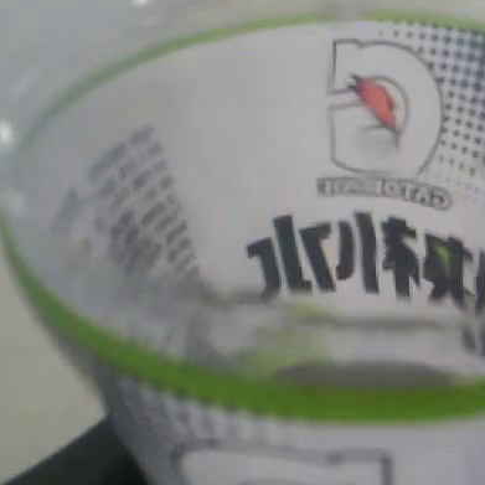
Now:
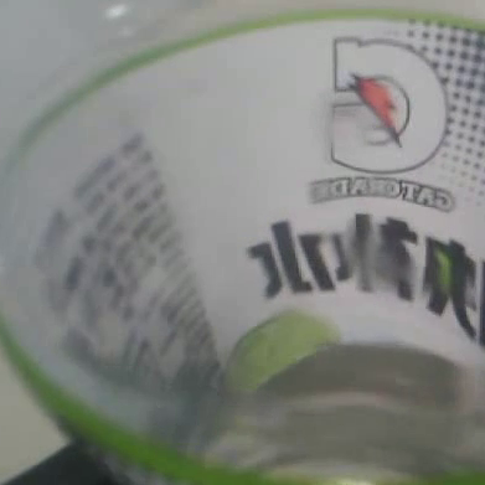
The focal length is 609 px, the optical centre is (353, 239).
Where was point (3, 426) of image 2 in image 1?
[5, 428]
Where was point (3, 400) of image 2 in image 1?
[5, 402]
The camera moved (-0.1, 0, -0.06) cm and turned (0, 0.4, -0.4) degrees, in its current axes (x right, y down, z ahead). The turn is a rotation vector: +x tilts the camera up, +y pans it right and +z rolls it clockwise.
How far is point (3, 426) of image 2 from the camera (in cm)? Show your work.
Match in image 1: (5, 428)
Lens distortion: small
Corrected for the turn = (5, 428) rotated by (0, -0.4, 0.4) degrees = (-2, 426)
Shift in x = -2 - 3 = -5 px, too small to triangulate
Estimated depth ≈ 21.6 cm
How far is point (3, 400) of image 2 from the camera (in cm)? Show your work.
Match in image 1: (5, 402)
Lens distortion: small
Corrected for the turn = (5, 402) rotated by (0, -0.4, 0.4) degrees = (-2, 400)
Shift in x = -2 - 3 = -5 px, too small to triangulate
Estimated depth ≈ 22.5 cm
